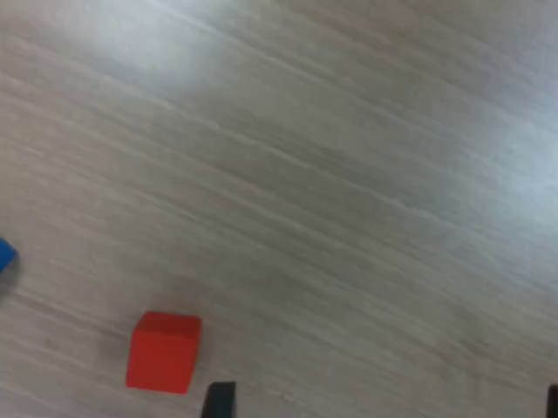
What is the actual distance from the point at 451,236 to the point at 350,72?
0.086 m

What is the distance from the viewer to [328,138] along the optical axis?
0.236 meters

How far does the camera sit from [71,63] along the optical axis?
0.228 meters

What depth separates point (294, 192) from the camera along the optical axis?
23.8 cm

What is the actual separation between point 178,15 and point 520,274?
191 mm

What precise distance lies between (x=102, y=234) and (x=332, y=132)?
0.111 m

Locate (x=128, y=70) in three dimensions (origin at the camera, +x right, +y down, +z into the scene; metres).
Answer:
(-0.064, -0.060, 0.229)

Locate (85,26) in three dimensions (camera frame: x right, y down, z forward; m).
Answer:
(-0.081, -0.078, 0.226)

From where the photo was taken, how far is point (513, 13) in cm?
23.2

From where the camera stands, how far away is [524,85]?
23.6 cm

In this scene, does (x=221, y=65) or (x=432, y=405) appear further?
(x=432, y=405)

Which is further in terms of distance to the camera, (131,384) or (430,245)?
(430,245)

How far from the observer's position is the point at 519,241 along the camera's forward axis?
244 mm

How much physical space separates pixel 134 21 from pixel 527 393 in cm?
24.5

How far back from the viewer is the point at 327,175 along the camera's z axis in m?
0.238

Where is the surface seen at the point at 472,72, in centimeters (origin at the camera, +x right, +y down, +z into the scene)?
(8.5, -6.0, 23.5)

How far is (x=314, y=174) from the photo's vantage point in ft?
0.779

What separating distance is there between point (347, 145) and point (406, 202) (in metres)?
0.037

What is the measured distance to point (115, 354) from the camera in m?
0.244

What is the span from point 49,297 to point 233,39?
0.140 metres
